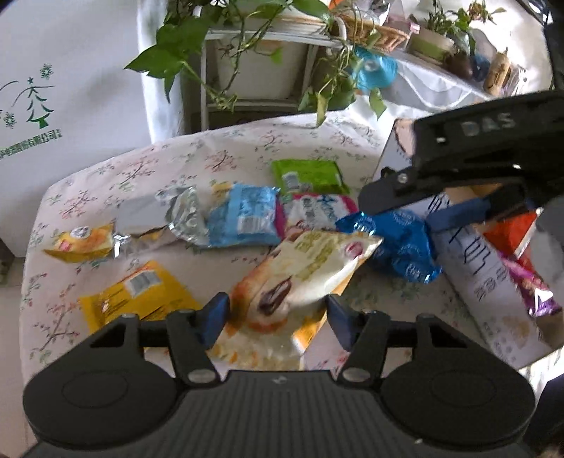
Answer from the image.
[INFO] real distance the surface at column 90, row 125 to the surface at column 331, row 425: 41.6 cm.
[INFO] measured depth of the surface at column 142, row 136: 32.2 cm.
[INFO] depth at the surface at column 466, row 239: 19.2 cm.
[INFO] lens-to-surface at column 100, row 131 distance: 29.2 cm.
